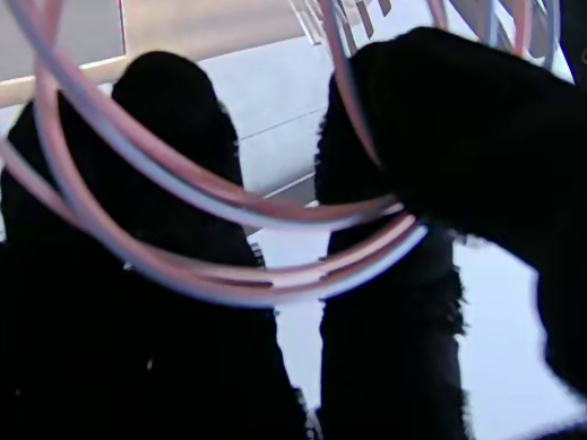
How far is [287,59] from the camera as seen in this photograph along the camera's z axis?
654 mm

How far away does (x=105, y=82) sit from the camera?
0.490 metres

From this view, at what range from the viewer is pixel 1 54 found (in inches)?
16.68

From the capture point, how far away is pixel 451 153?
0.077 metres

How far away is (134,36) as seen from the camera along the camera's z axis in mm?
511

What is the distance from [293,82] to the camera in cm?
65.5

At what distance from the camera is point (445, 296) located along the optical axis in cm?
11.4

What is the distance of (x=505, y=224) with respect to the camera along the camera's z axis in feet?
0.243
